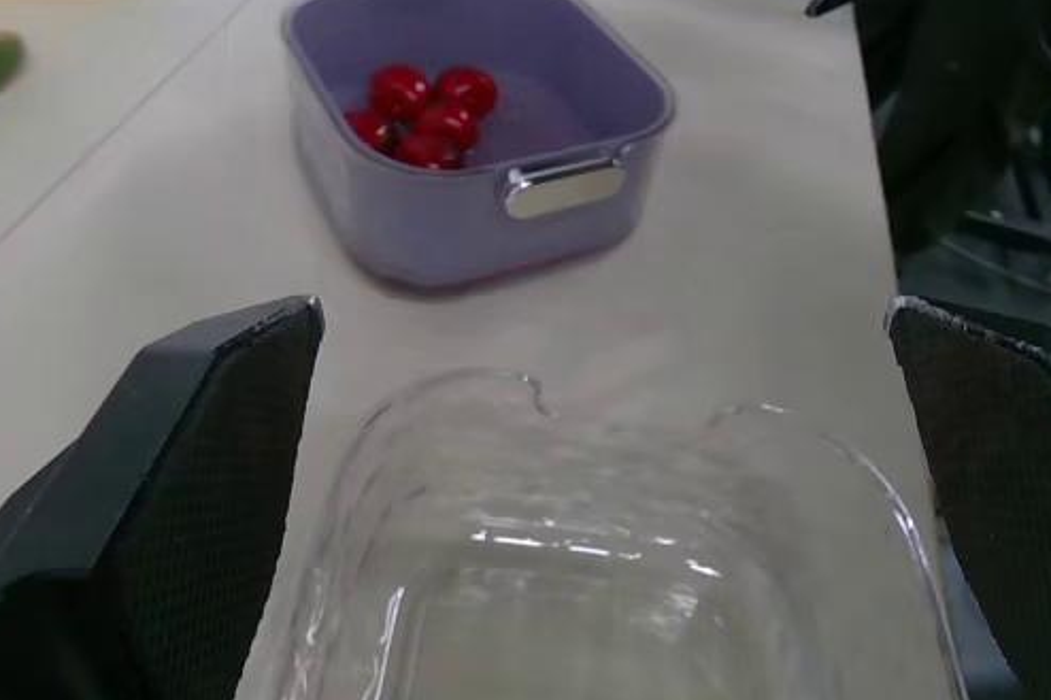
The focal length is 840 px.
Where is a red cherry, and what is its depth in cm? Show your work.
Position in the image: (403, 92)
Opposite edges: (373, 93), (428, 93)
Size in the image = 428 - 373 = 55 px
True size ~ 2.6 cm
Depth = focal length * true size / size in the image = 840 * 2.6 / 55 = 39.7 cm
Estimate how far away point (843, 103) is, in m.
0.519
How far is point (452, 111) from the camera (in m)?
0.390
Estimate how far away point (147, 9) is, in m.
0.485
